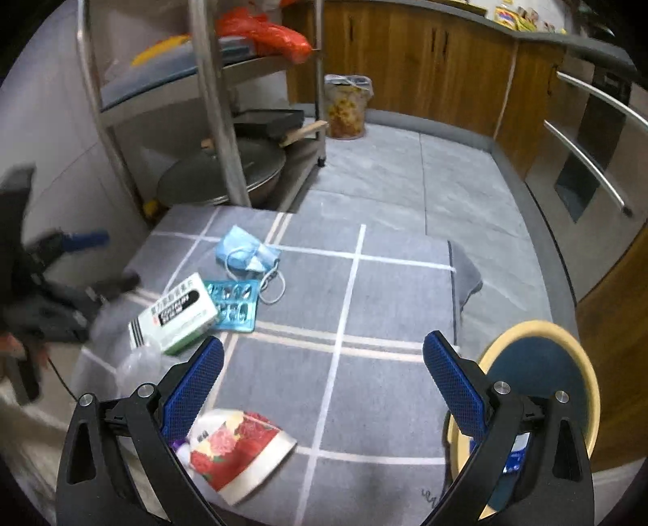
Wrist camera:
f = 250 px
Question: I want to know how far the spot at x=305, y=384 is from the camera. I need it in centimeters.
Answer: 23.5 centimeters.

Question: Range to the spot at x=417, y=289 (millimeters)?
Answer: 300 millimeters.

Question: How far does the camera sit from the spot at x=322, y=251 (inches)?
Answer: 13.5 inches.

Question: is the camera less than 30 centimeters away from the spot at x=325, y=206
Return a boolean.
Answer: False

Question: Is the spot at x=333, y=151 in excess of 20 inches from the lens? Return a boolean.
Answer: True

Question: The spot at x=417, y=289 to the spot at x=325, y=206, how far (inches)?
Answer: 20.9 inches.

